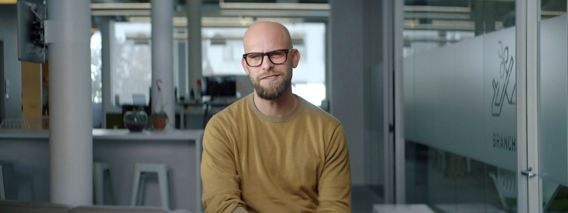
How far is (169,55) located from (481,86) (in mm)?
3898

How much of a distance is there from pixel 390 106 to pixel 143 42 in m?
14.9

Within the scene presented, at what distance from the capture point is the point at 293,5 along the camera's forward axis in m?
14.9

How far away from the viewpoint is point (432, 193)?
170 inches

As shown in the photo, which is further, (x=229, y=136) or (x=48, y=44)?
(x=48, y=44)

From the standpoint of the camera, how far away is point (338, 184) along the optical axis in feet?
5.38

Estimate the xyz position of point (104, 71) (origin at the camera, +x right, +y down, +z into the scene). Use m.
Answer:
(-4.94, -0.97, 14.15)

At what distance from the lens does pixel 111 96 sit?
577 inches

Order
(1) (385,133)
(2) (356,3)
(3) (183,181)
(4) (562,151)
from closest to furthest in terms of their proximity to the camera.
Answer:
(4) (562,151) < (3) (183,181) < (1) (385,133) < (2) (356,3)

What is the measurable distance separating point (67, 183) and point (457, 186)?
105 inches

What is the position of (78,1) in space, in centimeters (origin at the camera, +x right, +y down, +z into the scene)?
(-136, -69, 340)

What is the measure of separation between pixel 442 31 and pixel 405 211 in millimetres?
1493

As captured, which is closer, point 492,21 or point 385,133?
point 492,21

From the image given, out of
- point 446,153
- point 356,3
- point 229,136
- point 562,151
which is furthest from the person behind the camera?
point 356,3

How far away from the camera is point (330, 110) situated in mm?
7465

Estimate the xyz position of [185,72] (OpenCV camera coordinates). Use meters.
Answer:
(-3.51, -1.19, 18.34)

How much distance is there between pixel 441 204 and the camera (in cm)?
412

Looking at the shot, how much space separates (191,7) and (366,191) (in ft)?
22.0

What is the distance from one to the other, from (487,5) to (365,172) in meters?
4.43

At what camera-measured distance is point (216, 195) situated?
158 centimetres

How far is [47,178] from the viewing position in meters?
4.49

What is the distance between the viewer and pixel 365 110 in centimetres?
707

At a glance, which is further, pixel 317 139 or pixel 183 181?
pixel 183 181
